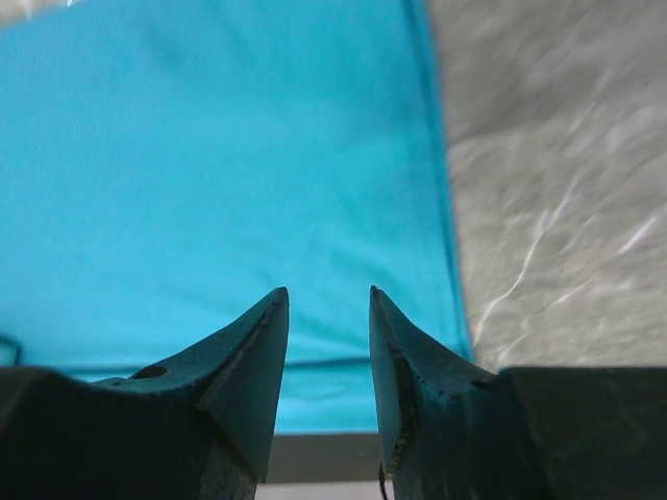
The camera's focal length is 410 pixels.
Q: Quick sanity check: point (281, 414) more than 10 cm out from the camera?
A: Yes
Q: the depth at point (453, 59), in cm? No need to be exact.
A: 16 cm
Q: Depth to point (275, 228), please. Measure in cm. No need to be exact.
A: 22 cm
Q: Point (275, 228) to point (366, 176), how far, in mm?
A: 59 mm
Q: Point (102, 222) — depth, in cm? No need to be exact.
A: 23 cm
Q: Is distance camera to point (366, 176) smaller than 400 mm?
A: Yes
